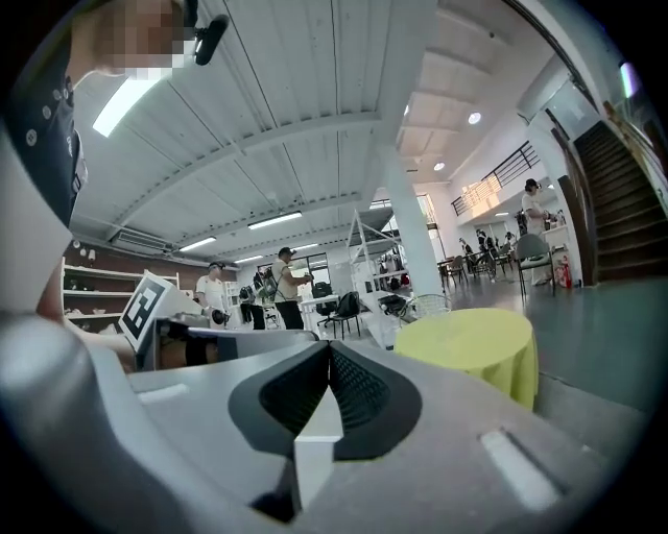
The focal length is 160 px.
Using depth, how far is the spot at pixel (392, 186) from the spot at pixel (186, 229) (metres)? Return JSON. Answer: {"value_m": 4.41}
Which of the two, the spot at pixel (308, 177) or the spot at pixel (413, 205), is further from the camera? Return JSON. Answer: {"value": "spot at pixel (308, 177)"}
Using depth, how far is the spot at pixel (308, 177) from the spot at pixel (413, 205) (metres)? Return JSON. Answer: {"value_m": 1.80}
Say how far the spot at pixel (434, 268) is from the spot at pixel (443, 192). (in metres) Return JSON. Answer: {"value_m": 7.09}
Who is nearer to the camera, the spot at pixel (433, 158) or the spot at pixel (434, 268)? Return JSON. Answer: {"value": "spot at pixel (434, 268)"}
